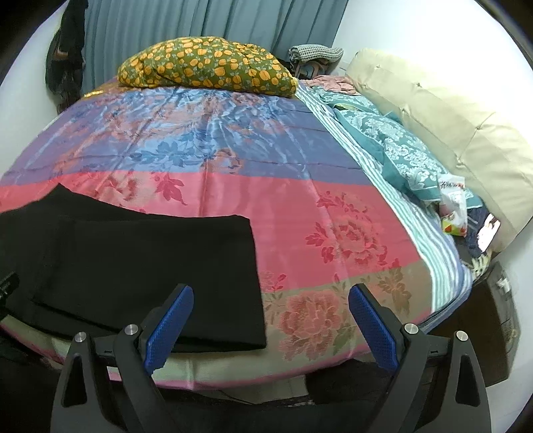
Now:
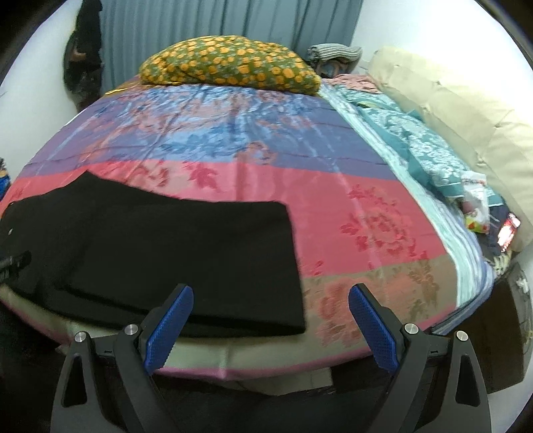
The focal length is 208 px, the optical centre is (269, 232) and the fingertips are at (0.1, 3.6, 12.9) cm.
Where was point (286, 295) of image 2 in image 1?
[247, 311]
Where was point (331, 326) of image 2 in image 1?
[294, 340]
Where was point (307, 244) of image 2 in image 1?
[270, 258]
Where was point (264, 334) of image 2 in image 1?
[225, 350]
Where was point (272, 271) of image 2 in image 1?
[233, 287]
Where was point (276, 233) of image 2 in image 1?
[238, 249]
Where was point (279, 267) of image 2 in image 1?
[239, 283]
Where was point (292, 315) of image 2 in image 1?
[253, 331]
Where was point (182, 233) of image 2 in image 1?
[146, 250]
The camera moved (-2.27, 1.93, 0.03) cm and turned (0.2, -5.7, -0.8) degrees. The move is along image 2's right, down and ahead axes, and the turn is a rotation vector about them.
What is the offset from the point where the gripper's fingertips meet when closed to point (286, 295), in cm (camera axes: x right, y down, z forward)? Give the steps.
In image 1: (247, 311)
Lens distortion: too large to triangulate
Depth by eye ≈ 22.2 cm
Right of the camera ≈ 1.9 cm
Down from the camera ≈ 7.0 cm
Offset = (right, down, depth) - fingertips = (1.9, 7.0, 22.2) - (0.1, 3.6, 12.9) = (1.8, 3.4, 9.3) cm
Is that point where the fingertips would close? no
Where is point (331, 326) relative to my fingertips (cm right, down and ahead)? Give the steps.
In image 1: (294, 340)
Lens distortion: too large to triangulate
Depth by eye ≈ 21.6 cm
Right of the camera ≈ 7.2 cm
Down from the camera ≈ 10.9 cm
Offset = (right, down, depth) - fingertips = (7.2, 10.9, 21.6) - (0.1, 3.6, 12.9) = (7.1, 7.3, 8.7) cm
Is that point where the fingertips would close? no
